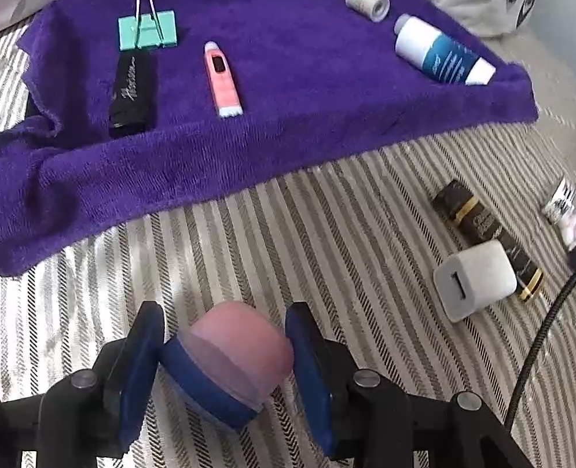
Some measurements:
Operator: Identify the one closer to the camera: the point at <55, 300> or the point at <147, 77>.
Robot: The point at <55, 300>
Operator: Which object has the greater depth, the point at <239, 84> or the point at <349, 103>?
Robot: The point at <239, 84>
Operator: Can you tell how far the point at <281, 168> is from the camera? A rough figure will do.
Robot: 0.17 metres
